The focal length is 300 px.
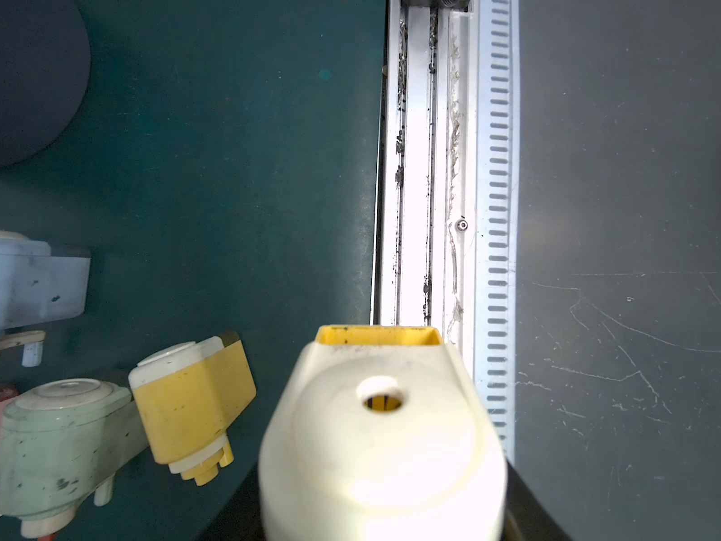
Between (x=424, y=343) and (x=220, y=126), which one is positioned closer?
(x=424, y=343)

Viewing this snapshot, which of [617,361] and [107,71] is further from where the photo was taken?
[107,71]

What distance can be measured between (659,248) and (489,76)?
0.744 ft

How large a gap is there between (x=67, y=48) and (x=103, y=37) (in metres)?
0.032

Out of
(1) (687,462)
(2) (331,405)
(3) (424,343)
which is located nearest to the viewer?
(2) (331,405)

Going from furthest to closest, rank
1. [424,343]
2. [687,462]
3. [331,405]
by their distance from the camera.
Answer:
[687,462] > [424,343] > [331,405]

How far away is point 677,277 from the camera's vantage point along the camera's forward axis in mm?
273

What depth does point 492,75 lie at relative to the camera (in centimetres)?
28.4

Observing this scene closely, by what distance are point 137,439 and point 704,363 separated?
1.654ft

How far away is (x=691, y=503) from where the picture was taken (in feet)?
0.878

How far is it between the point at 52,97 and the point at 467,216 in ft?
1.250

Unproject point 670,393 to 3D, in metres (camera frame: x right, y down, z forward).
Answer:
(0.293, 0.108, 0.271)

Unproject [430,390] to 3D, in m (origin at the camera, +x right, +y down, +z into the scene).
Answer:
(0.016, 0.025, 0.067)

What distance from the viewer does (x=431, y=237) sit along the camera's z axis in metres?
0.284

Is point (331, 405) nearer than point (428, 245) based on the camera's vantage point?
Yes

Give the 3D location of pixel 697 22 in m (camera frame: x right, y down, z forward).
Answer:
(0.345, -0.237, 0.280)

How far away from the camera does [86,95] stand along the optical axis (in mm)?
292

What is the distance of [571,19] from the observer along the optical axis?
0.284 meters

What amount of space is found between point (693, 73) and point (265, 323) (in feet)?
1.579

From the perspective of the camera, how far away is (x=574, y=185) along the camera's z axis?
27.9 cm

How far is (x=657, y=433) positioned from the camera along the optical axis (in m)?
0.270

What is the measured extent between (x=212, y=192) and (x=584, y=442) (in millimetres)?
406

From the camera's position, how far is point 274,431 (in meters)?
0.065
